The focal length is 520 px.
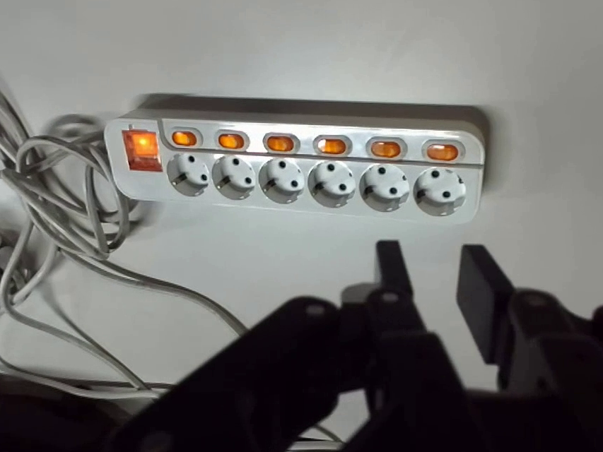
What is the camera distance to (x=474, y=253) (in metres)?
0.156

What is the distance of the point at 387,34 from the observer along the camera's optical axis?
1.268 feet

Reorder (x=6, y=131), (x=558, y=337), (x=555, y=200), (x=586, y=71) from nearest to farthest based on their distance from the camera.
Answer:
(x=558, y=337) → (x=586, y=71) → (x=555, y=200) → (x=6, y=131)

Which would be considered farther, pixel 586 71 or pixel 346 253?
pixel 346 253

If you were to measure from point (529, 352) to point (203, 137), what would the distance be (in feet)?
1.192

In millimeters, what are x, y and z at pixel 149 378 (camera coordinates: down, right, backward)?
(182, -179, -632)

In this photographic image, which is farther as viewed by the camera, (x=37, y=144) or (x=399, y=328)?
(x=37, y=144)

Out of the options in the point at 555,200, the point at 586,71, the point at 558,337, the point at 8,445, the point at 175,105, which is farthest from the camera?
the point at 8,445

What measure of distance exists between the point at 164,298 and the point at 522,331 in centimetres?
49.8

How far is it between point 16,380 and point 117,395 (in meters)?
0.164

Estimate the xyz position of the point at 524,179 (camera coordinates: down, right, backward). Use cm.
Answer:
(-3.7, 17.8, -40.2)

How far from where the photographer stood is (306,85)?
0.423 m

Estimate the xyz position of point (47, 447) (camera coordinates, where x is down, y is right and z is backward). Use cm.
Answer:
(26.1, -29.8, -63.8)

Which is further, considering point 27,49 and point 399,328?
point 27,49

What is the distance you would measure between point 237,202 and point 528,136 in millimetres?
241

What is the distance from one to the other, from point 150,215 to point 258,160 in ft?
0.520

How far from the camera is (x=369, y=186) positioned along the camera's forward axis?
16.78 inches

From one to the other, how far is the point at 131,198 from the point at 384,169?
0.740ft

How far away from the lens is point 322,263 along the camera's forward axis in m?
0.491

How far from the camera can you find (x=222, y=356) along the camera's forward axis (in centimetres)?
10.5

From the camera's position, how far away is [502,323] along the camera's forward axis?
12.9cm

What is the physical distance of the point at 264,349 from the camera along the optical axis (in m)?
0.106

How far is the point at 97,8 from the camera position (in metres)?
0.448
